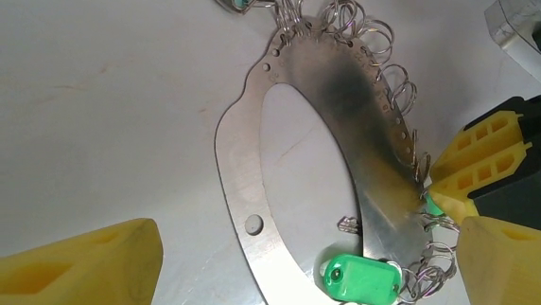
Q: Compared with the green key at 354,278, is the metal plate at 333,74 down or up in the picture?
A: up
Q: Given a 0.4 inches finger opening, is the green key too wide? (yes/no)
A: Yes.
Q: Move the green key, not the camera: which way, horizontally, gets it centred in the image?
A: left
